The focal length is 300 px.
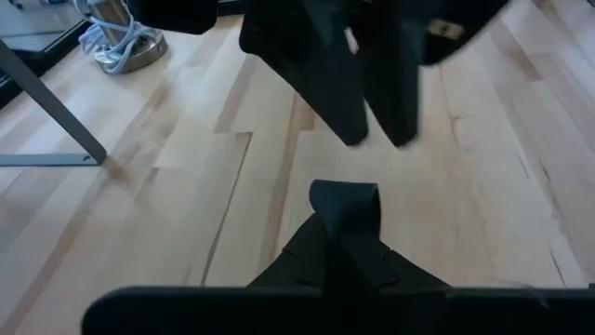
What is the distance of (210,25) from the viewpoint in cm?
15.0

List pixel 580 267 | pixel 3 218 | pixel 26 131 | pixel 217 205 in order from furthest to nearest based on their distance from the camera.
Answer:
1. pixel 26 131
2. pixel 3 218
3. pixel 217 205
4. pixel 580 267

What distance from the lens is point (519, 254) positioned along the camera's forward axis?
0.176 m

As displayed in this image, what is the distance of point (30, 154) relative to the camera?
0.312 m

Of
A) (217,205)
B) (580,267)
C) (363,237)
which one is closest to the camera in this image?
(363,237)

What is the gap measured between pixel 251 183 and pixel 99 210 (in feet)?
0.429

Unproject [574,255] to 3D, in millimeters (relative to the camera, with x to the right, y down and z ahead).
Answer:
(158, 49, 171)

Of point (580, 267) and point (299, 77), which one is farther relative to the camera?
point (580, 267)

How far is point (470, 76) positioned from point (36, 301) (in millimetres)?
400

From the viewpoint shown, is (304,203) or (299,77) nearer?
(299,77)

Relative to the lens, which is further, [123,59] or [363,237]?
[123,59]

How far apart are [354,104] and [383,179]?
0.417 feet

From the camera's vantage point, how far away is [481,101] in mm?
266

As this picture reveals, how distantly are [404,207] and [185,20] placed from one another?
17.3 centimetres

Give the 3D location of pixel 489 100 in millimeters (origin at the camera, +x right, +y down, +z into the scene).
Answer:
(168, -62, 265)

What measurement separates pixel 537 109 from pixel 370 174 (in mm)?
157

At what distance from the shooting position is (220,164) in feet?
0.863

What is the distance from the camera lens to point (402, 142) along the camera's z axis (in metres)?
0.124

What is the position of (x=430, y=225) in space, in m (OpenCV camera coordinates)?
(0.086, 0.036, 0.197)

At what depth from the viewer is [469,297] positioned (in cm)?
3.5

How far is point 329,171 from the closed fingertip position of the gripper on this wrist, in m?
0.131

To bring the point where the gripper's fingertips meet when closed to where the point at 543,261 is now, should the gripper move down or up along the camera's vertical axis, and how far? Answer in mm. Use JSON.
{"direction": "down", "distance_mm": 34}

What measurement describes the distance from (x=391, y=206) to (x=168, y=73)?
327mm

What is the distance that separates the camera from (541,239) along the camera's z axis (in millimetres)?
180

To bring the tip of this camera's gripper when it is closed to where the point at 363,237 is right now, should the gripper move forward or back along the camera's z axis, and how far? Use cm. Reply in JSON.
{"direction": "back", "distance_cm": 2.7}

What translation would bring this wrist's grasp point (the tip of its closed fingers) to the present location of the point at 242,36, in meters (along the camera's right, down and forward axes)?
(-0.037, -0.081, 0.030)

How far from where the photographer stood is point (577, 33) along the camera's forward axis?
1.022 ft
